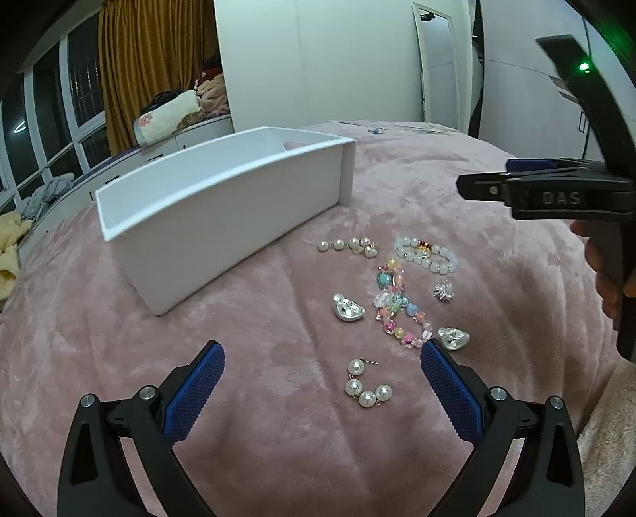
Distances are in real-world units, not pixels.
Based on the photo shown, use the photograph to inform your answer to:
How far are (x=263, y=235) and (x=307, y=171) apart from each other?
0.085 m

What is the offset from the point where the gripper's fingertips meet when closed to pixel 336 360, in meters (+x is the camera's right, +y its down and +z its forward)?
(0.012, 0.029, 0.042)

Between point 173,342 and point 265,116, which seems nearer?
point 173,342

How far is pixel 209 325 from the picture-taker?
0.600 ft

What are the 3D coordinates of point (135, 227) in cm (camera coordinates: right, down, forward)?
(-12.4, -3.2, 12.7)

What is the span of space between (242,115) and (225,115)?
1.113 feet

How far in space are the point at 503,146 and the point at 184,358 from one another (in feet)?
6.770

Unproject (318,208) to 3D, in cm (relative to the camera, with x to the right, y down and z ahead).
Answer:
(-0.2, -8.5, 30.9)

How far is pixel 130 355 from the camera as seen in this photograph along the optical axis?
0.496 ft

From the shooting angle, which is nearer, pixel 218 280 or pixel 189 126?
pixel 218 280

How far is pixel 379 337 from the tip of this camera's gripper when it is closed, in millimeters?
74

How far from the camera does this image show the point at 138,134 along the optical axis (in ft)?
3.202

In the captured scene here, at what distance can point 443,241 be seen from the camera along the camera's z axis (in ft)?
0.862

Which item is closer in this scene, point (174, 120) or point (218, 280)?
point (218, 280)

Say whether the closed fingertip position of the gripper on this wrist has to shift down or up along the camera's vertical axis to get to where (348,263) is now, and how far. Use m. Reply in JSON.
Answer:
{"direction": "up", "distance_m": 0.046}

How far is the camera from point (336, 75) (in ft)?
3.233

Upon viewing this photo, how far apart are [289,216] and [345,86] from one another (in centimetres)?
125.1

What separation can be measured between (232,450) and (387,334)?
14.3cm

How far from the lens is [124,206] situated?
0.227 metres

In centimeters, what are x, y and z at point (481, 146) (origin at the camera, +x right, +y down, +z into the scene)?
(47.0, -37.2, 52.4)

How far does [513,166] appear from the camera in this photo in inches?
6.36

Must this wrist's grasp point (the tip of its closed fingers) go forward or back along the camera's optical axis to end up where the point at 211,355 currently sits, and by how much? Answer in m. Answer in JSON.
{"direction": "back", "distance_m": 0.035}

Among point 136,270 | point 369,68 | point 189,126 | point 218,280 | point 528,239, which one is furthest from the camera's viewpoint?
point 189,126

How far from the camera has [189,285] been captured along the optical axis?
0.200 meters

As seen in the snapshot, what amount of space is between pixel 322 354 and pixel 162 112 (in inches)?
62.74

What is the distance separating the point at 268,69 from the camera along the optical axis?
84.8 cm

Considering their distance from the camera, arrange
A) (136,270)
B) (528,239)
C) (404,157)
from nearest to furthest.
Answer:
(136,270) → (528,239) → (404,157)
